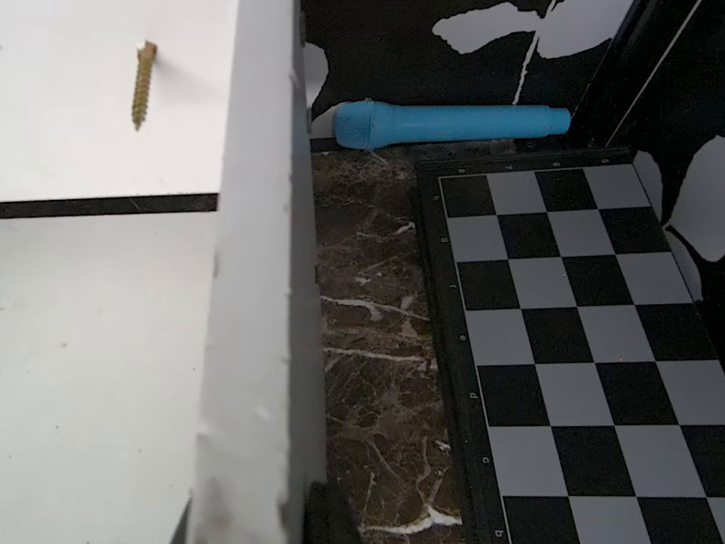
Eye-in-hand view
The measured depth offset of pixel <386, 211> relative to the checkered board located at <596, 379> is 10 cm.
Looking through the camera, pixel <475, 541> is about 37 cm away.
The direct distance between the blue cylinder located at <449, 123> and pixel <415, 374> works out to 23 cm.
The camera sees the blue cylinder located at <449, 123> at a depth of 52 cm.
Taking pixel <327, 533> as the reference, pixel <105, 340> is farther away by 9 cm.
